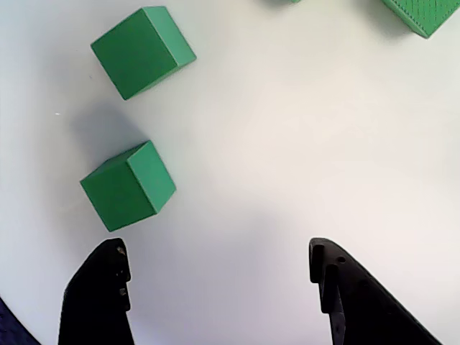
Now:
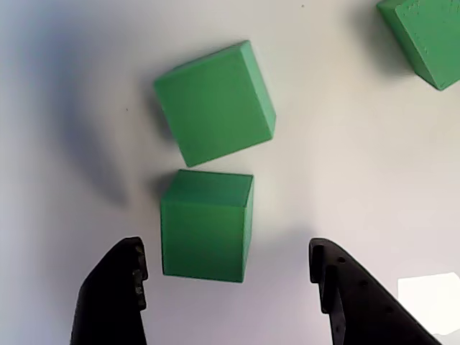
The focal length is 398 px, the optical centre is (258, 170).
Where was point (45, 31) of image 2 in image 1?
[47, 41]
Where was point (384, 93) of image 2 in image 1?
[285, 24]
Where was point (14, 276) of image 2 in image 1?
[45, 243]
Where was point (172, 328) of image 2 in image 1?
[170, 259]
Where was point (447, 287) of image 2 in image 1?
[401, 187]
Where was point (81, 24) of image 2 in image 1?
[71, 30]
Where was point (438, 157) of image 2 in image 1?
[347, 63]
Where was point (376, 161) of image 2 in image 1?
[293, 77]
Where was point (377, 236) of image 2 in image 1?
[313, 142]
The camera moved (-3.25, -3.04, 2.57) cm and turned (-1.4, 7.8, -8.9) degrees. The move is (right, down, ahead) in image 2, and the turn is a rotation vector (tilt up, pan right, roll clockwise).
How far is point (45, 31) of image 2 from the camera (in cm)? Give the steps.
In image 1: (47, 41)
Lens distortion: too large to triangulate
Depth by eye ≈ 9.6 cm
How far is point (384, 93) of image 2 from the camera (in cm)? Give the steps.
In image 1: (285, 24)
Lens distortion: too large to triangulate
Depth by eye ≈ 9.5 cm
